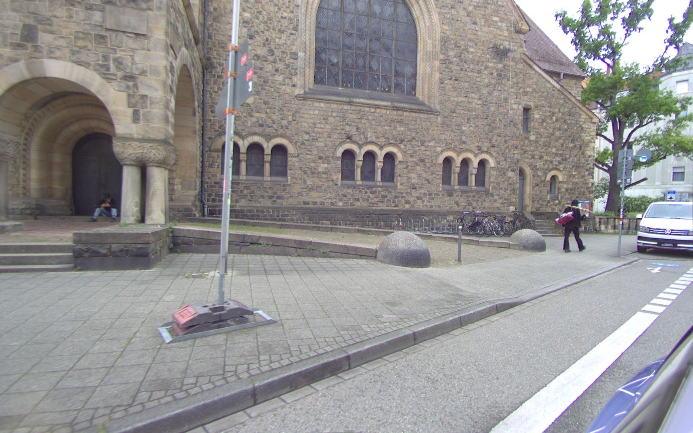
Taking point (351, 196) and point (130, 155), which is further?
point (351, 196)

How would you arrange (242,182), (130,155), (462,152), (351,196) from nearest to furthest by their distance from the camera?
(130,155) → (242,182) → (351,196) → (462,152)

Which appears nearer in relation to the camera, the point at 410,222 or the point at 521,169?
the point at 410,222

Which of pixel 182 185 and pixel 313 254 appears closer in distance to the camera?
pixel 313 254

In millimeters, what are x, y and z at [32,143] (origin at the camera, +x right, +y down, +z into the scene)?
(-10299, -2212, 11923)

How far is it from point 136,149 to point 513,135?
17.8m

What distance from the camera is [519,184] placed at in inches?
758

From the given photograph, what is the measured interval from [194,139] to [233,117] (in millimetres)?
10301

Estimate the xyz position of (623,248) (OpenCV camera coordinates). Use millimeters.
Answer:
(10666, 1333, 13570)

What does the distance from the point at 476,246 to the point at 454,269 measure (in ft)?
16.6

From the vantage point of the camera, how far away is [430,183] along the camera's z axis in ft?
58.4

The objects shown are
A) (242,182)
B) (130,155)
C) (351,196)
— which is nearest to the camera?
(130,155)

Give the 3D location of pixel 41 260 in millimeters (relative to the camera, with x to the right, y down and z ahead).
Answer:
(-5242, 813, 6258)

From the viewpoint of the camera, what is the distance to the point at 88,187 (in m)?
13.2

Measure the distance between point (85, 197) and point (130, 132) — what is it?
722cm

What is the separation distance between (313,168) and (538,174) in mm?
13525

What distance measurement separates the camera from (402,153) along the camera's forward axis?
1734 centimetres

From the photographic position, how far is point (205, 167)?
588 inches

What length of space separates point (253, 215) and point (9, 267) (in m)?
9.64

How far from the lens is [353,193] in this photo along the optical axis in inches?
660

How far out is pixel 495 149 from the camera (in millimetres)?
18774

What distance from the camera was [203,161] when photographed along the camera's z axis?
14.8 m

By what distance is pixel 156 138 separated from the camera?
8023mm
